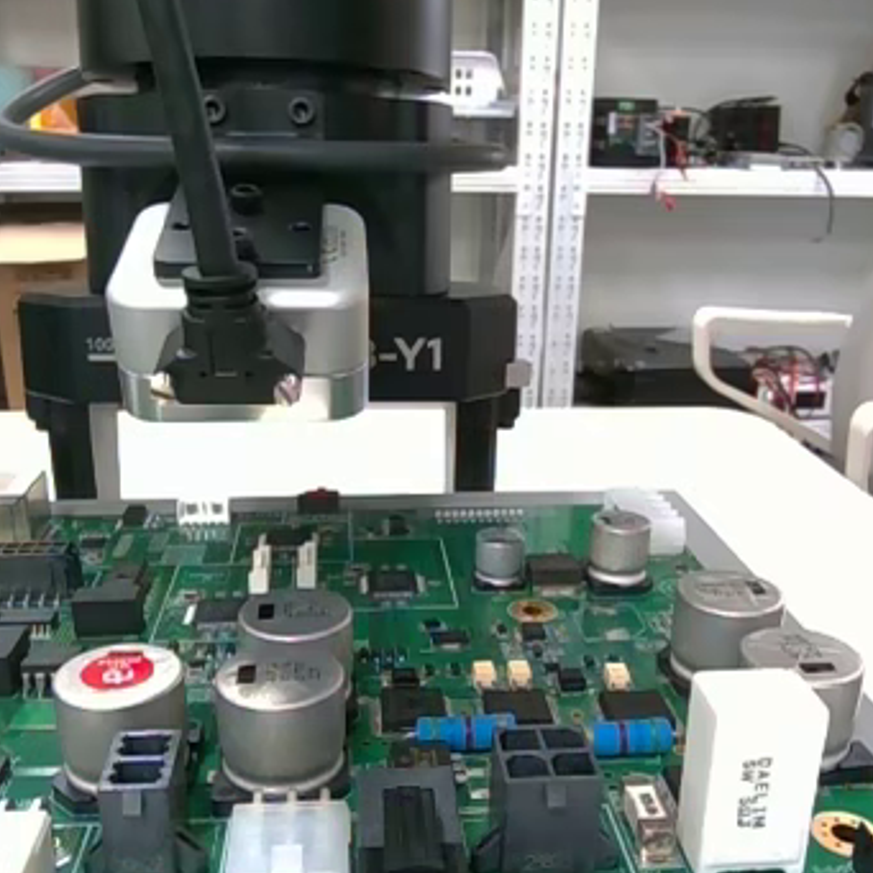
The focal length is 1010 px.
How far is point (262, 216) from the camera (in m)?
0.181
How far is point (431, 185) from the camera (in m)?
0.222
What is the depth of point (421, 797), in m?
0.130
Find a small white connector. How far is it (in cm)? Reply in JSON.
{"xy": [751, 771], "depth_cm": 13.4}
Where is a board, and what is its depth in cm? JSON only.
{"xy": [439, 551], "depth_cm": 23.8}
